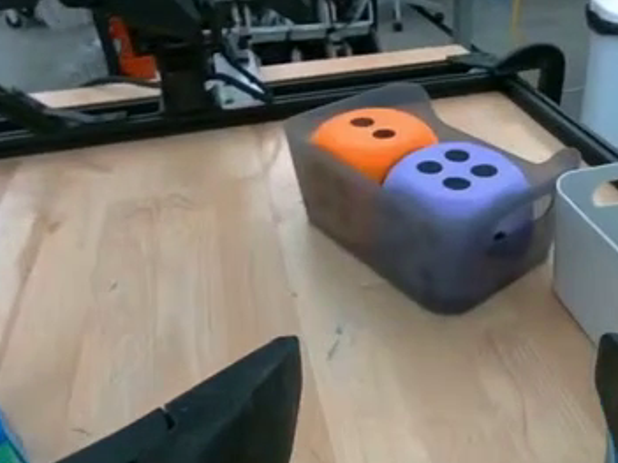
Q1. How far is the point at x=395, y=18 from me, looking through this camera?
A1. 140.6 inches

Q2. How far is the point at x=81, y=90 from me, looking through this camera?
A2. 28.8 inches

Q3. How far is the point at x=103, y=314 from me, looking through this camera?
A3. 16.2 inches

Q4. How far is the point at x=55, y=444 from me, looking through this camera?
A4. 12.8 inches

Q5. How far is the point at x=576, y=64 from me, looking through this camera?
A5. 109.5 inches

